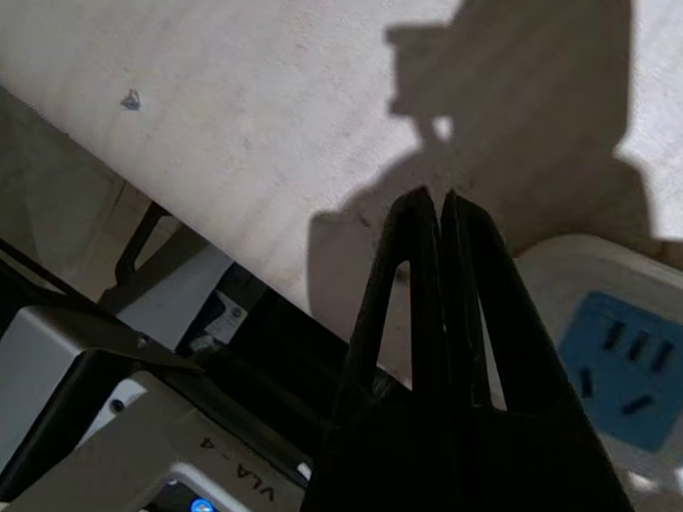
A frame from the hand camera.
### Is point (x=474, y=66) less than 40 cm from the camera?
Yes.

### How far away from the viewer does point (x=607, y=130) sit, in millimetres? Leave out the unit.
168

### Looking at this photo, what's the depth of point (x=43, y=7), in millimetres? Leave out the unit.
221

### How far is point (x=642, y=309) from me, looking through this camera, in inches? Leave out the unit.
5.9

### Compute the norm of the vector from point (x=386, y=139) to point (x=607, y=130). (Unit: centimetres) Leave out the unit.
6.3

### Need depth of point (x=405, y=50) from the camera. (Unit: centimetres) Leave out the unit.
18.1

